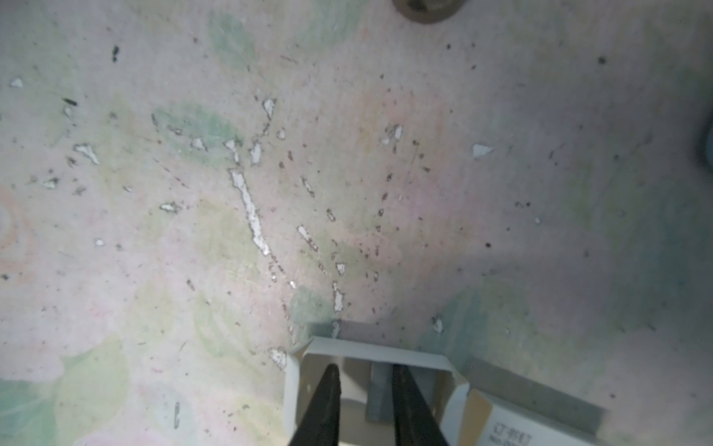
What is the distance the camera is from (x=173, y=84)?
92mm

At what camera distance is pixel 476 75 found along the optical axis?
0.085m

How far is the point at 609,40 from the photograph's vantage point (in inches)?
3.18

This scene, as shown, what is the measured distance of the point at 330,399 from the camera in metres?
0.076

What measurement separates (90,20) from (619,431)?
249mm

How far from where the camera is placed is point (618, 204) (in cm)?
8.8

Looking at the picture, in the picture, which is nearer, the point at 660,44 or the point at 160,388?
the point at 660,44

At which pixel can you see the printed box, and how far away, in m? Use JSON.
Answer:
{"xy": [513, 430], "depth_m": 0.087}

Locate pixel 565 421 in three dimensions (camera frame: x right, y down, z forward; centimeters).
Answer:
(8.2, 7.1, 10.1)

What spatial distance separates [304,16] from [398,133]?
0.161 ft

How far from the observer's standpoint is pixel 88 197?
101 mm

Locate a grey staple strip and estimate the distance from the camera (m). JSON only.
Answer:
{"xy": [379, 398], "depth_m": 0.099}

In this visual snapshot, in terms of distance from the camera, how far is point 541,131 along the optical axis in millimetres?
86

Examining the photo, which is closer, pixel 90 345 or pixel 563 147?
pixel 563 147

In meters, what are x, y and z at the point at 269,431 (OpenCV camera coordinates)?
(-0.041, 0.083, 0.112)

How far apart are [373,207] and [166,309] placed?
3.81 inches

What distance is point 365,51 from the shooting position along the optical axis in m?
0.086

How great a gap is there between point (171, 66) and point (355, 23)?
6.8 centimetres
